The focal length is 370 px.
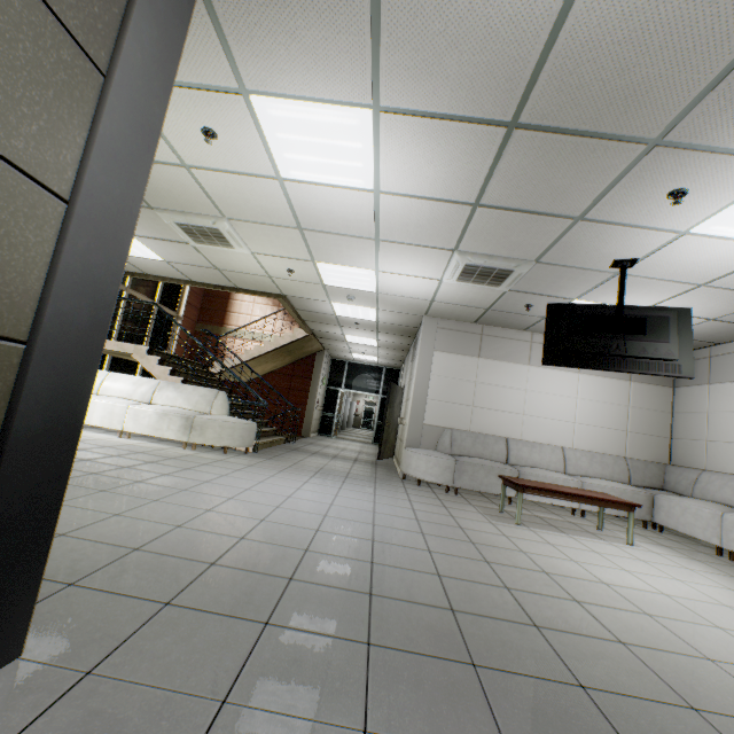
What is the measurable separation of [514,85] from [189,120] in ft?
8.56

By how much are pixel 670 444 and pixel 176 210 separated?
30.8 feet

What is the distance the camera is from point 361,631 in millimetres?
1842

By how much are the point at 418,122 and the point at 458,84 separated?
1.36ft

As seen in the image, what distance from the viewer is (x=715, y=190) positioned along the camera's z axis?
2.95 metres

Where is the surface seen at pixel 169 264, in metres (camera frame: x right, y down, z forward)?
(-3.79, -1.96, 7.02)

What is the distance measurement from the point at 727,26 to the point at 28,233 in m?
3.26

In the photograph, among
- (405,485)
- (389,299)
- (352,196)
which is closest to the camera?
(352,196)

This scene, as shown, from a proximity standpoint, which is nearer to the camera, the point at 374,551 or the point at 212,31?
the point at 212,31

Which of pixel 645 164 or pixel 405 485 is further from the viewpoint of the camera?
pixel 405 485

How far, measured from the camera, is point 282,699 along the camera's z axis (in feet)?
4.39

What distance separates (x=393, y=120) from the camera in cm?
279

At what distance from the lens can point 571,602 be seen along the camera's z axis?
2.62 m

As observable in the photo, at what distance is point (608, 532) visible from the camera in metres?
5.25

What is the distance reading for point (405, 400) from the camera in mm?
9586

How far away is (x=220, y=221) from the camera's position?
15.8 ft

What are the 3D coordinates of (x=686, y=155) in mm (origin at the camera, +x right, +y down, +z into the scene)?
(2319, -1536, 2664)

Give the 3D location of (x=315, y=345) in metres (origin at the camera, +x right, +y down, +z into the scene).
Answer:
(-1.76, -0.73, 12.66)

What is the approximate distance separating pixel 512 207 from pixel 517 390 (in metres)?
4.56

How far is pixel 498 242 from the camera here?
4.27 meters

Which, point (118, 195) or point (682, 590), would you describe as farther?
point (682, 590)

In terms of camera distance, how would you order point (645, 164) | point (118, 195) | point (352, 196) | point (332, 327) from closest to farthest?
1. point (118, 195)
2. point (645, 164)
3. point (352, 196)
4. point (332, 327)

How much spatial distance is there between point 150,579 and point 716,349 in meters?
8.70
